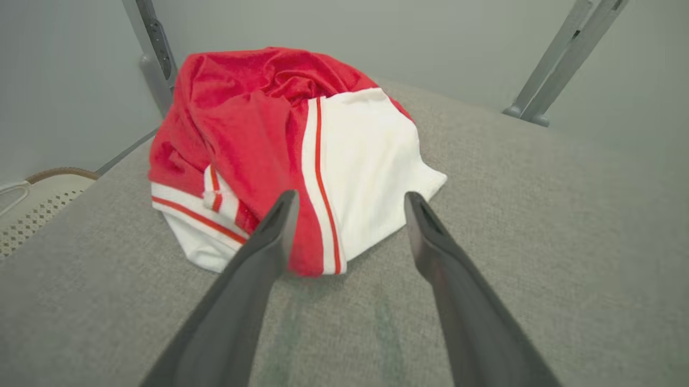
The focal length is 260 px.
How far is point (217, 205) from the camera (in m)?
0.13
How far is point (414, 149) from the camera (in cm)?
20.5
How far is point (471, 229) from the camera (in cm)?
18.8
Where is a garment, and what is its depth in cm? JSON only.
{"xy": [285, 150], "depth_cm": 16.3}
